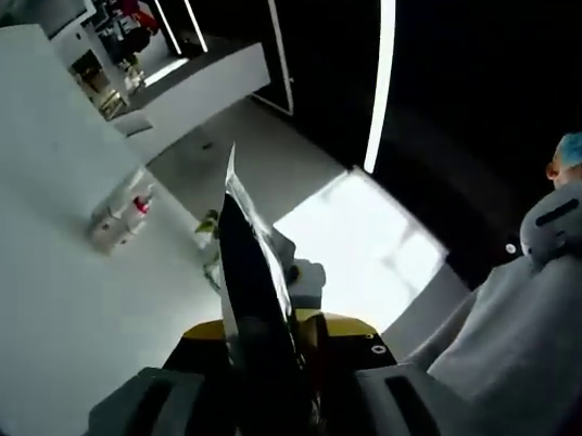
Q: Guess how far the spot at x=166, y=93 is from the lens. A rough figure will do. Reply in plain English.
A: 2.2 meters.
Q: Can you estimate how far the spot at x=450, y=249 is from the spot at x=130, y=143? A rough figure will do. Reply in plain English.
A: roughly 4.3 meters
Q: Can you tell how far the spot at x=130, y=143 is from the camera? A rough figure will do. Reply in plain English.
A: I'd estimate 2.3 meters.
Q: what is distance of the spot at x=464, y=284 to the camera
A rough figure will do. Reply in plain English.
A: Around 2.2 meters.
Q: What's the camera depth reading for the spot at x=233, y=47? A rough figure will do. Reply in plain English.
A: Estimated at 2.5 meters.
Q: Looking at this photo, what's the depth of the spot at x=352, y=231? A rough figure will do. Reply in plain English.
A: Roughly 2.7 meters.
